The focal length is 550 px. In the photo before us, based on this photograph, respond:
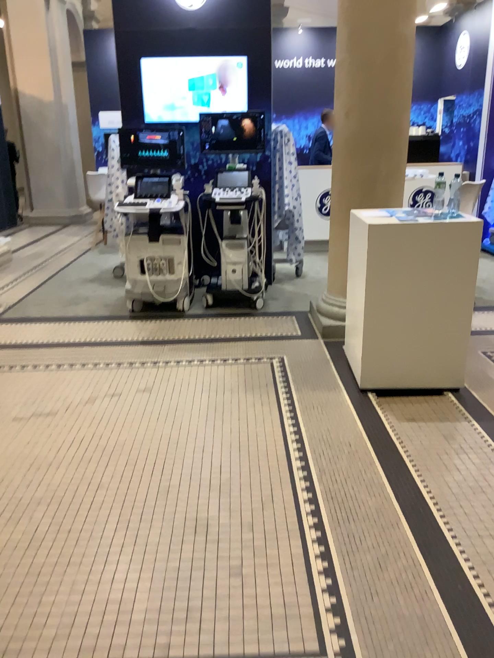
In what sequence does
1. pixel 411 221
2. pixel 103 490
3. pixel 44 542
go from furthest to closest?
pixel 411 221 → pixel 103 490 → pixel 44 542

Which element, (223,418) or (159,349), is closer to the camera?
(223,418)

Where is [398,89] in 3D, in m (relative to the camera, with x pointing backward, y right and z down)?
(-3.67, 1.02, -1.55)

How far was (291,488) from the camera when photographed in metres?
2.34

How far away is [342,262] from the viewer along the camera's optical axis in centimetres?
412

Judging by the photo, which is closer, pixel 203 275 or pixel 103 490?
pixel 103 490

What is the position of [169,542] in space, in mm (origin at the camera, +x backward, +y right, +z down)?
(-2029, -282, 818)

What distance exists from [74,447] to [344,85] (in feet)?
9.59

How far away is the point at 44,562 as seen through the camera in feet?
6.36

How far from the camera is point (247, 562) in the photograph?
1.92m

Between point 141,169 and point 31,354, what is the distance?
1881 mm

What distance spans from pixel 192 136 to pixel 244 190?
2.09 feet

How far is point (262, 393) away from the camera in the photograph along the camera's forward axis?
10.7 ft

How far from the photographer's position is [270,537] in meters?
2.05

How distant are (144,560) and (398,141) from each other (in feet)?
10.3

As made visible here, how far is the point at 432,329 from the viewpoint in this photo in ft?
10.2

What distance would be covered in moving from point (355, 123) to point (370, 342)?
164cm

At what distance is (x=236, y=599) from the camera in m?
1.77

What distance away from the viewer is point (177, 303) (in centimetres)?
480

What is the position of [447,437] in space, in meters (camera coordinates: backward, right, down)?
(-2.71, 1.00, 0.57)

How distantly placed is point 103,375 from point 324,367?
1454mm

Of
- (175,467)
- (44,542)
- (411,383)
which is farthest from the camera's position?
(411,383)

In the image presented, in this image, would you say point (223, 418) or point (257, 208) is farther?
point (257, 208)
